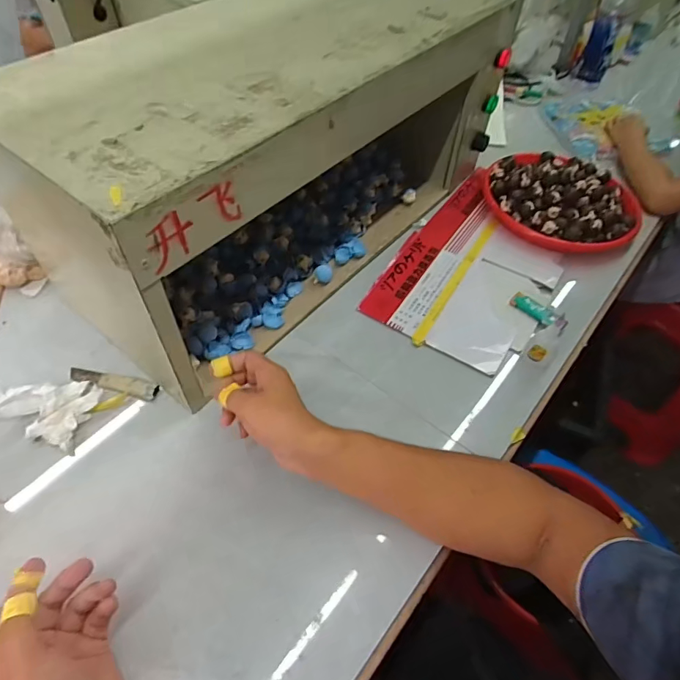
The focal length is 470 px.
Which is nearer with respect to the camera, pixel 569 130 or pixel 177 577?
pixel 177 577

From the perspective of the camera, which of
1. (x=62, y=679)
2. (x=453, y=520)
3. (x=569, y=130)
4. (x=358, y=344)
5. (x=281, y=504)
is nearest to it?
(x=62, y=679)

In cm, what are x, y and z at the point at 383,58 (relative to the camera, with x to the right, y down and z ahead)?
(4.6, -29.8, 49.5)

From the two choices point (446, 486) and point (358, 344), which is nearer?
point (446, 486)

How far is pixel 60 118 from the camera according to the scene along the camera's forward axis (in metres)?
0.416

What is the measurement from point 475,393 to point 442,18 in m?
0.461

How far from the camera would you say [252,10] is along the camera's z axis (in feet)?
1.874

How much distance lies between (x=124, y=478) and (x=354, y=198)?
0.519 meters

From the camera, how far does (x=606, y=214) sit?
2.309 ft

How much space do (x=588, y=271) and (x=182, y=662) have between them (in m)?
0.801

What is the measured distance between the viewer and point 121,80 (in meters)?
0.458

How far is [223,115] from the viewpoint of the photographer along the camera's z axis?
1.399ft

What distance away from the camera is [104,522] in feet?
1.588

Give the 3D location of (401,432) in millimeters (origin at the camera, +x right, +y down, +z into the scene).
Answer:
(75, 114, 574)

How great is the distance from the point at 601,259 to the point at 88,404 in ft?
2.569

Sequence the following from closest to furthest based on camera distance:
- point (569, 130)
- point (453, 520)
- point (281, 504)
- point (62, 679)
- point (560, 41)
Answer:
point (62, 679) → point (453, 520) → point (281, 504) → point (569, 130) → point (560, 41)

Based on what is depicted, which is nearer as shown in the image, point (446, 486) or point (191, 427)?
point (446, 486)

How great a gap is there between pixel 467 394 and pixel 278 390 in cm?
25.7

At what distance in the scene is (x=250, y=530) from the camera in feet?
1.587

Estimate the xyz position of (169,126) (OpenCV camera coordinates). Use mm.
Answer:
(-151, -189, 413)

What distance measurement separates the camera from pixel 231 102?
0.441 m

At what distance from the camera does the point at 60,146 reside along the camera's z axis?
15.31 inches

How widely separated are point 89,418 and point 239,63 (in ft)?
1.392
